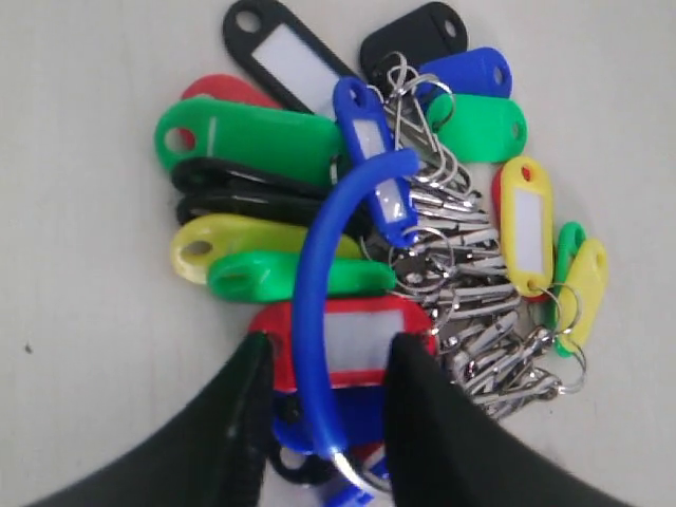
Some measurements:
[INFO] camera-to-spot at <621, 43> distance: 22.3 centimeters
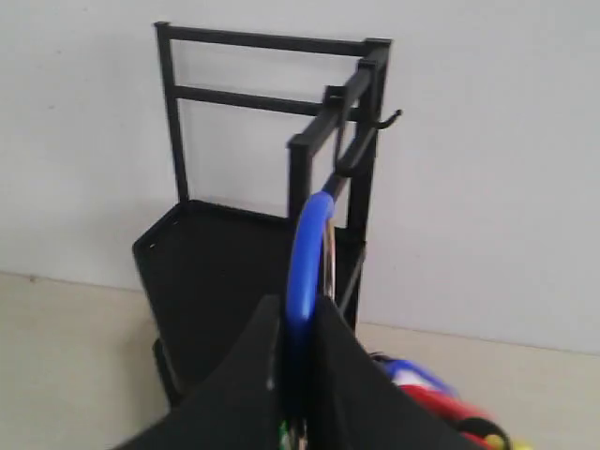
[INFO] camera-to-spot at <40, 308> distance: 67.8 centimeters
